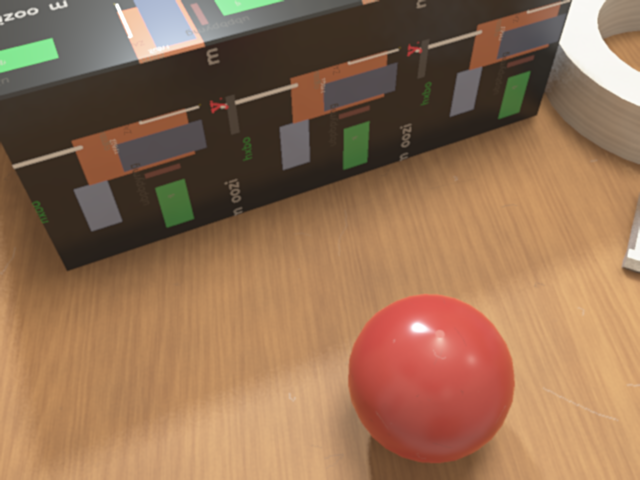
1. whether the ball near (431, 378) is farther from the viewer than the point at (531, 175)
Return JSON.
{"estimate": false}
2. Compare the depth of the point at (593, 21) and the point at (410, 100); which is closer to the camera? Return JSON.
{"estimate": "point at (410, 100)"}
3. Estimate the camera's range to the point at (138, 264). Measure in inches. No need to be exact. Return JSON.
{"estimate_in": 9}
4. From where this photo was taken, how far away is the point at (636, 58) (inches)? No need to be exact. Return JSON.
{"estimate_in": 12}
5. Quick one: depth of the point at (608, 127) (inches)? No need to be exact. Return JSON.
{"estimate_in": 10}
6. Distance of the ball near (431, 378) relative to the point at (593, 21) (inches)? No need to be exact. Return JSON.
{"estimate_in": 7}
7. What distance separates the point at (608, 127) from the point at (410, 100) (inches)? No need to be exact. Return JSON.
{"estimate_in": 3}
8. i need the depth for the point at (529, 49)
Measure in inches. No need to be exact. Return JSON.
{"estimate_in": 9}
